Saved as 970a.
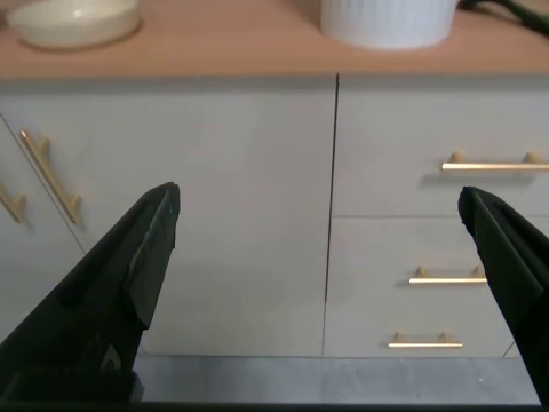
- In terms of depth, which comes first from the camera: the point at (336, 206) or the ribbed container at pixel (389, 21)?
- The ribbed container at pixel (389, 21).
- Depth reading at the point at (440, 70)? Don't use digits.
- Thirty-seven centimetres.
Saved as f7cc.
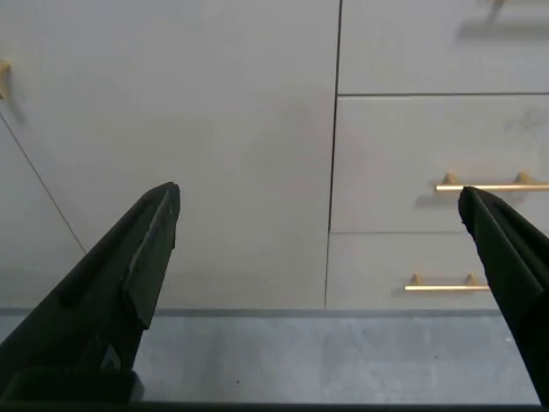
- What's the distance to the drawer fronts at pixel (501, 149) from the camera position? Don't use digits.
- Forty-five centimetres.
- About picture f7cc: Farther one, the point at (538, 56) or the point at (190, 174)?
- The point at (190, 174).
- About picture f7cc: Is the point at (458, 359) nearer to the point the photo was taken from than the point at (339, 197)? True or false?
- False.
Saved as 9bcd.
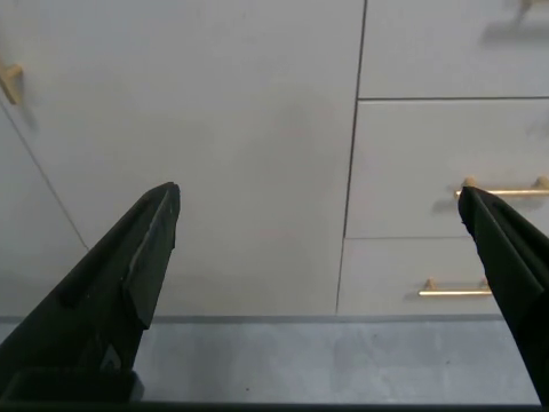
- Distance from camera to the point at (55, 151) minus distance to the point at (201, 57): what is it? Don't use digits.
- Nine centimetres.
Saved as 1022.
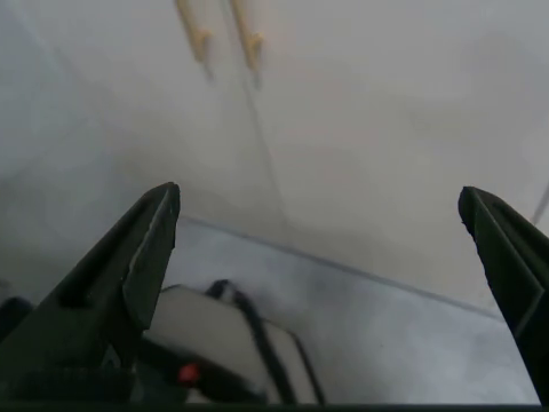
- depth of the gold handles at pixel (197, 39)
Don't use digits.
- Forty-eight centimetres.
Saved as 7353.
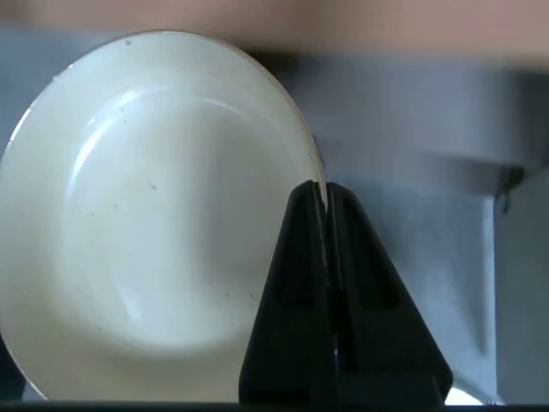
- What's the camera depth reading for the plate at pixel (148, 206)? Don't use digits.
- Seventeen centimetres.
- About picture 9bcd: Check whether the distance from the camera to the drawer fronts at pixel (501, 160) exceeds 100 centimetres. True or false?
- False.
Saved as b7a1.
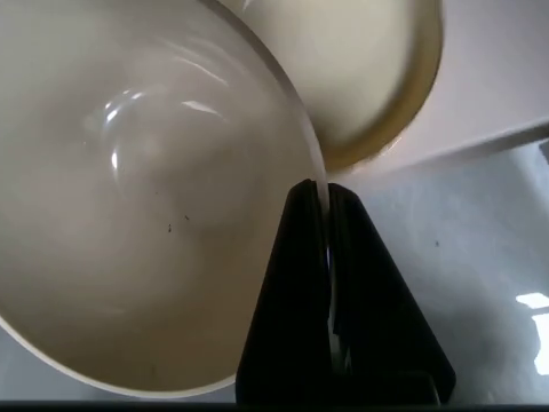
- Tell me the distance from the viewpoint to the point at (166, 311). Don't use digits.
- Eighteen centimetres.
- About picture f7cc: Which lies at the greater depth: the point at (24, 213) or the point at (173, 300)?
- The point at (173, 300).
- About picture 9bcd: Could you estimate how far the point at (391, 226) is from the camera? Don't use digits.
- Fifty-three centimetres.
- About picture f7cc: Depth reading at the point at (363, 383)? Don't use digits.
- Seventy centimetres.
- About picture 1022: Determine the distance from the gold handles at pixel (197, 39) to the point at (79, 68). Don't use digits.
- Thirty-two centimetres.
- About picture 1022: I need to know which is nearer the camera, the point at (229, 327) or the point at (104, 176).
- The point at (229, 327).
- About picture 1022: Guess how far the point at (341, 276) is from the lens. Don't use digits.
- Eighty-five centimetres.
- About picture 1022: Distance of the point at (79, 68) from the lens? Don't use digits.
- Sixty-eight centimetres.
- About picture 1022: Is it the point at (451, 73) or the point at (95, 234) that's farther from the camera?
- The point at (95, 234).
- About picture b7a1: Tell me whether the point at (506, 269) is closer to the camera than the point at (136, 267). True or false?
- False.
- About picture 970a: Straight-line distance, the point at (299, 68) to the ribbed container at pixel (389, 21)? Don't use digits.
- Ten centimetres.
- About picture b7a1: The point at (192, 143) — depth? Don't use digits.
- Seventeen centimetres.
